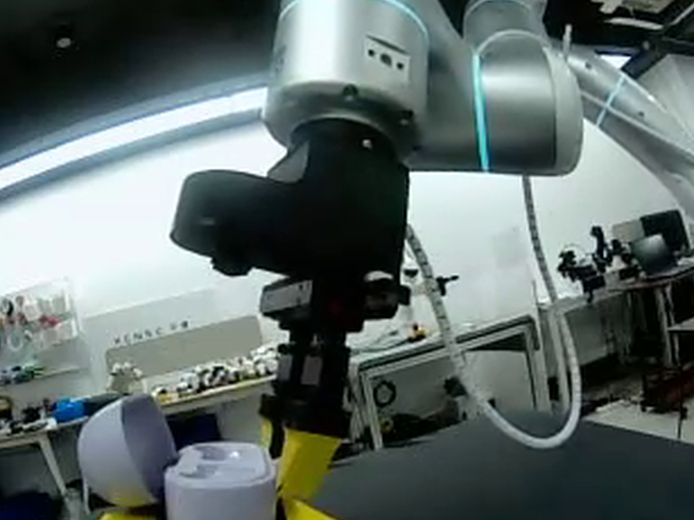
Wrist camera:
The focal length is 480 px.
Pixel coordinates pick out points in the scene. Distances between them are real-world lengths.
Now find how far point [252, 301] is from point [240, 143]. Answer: approx 1.16 meters
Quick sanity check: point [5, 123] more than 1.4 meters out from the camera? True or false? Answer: true
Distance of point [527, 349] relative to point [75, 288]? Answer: The distance is about 2.92 meters.
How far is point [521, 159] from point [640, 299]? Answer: Looks like 3.79 meters.
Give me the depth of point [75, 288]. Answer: I'd say 2.92 meters.
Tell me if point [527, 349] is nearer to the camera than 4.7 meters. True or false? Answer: true
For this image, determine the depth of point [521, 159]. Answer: Roughly 0.33 meters.
